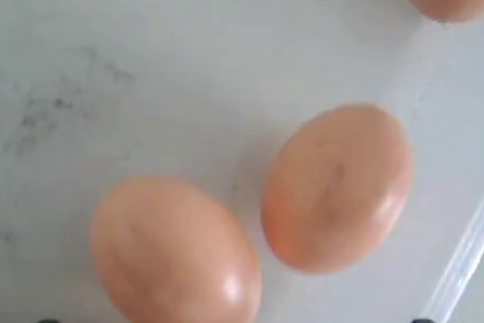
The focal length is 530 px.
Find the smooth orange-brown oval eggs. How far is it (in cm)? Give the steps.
Pixel: (177, 259)
Edge pixels: (127, 318), (225, 208)
Apparent size = √((225 - 127)² + (318 - 208)²) = 147 px
Actual size ≈ 3.9 cm
Distance = focal length · actual size / apparent size = 530 · 3.9 / 147 = 14.1 cm
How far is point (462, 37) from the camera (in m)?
0.210
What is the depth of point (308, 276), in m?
0.198
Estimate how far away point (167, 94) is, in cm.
18.0
